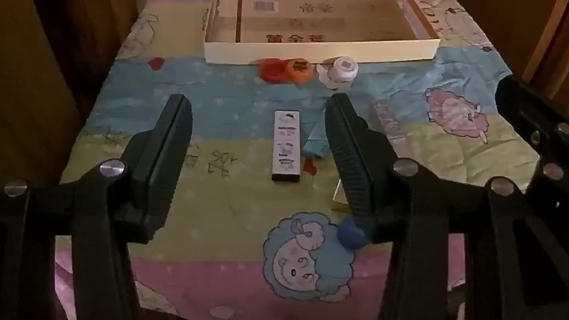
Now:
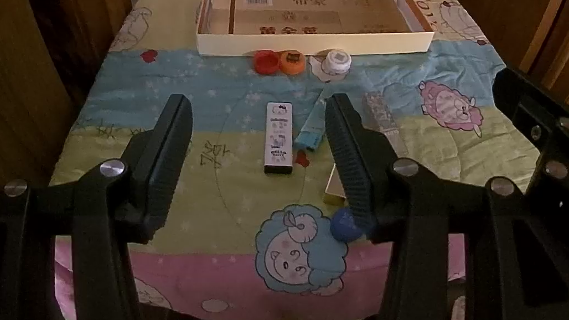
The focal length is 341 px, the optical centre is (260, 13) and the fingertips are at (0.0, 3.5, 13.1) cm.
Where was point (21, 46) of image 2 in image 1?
[30, 54]
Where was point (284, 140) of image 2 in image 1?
[292, 149]
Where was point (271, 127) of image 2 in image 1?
[279, 135]
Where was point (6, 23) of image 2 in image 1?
[13, 30]
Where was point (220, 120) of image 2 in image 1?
[227, 129]
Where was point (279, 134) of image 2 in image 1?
[287, 142]
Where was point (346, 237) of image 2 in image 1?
[354, 244]
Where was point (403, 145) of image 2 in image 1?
[410, 152]
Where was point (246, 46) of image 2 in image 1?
[253, 54]
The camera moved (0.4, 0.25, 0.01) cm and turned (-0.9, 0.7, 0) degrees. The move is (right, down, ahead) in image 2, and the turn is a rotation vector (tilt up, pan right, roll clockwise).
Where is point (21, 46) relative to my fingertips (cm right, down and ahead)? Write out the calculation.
Match in image 1: (30, 54)
Lens distortion: too large to triangulate
Depth by eye ≈ 25.0 cm
Right of the camera ≈ -21.4 cm
Down from the camera ≈ 3.0 cm
Offset = (right, down, depth) - fingertips = (-21.4, 3.0, 25.0) - (0.0, 3.5, 13.1) = (-21.4, -0.5, 11.9) cm
Between the fingers? no
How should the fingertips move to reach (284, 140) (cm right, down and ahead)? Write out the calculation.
Match in image 1: (292, 149)
Lens distortion: small
Corrected for the turn = (292, 149) rotated by (0.9, -0.7, 0) degrees = (288, 143)
Shift in x = 288 - 284 = 4 px, too small to triangulate
Depth by eye ≈ 29.7 cm
Right of the camera ≈ 2.2 cm
Down from the camera ≈ 11.7 cm
Offset = (right, down, depth) - fingertips = (2.2, 11.7, 29.7) - (0.0, 3.5, 13.1) = (2.2, 8.2, 16.6) cm
Between the fingers? no
